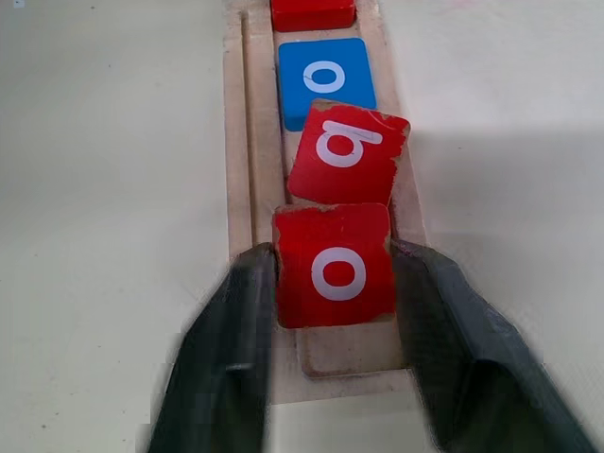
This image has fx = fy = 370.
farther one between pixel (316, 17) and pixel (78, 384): pixel (316, 17)
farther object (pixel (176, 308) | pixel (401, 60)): pixel (401, 60)
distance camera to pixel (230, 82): 5.4 inches
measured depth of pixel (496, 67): 5.6 inches
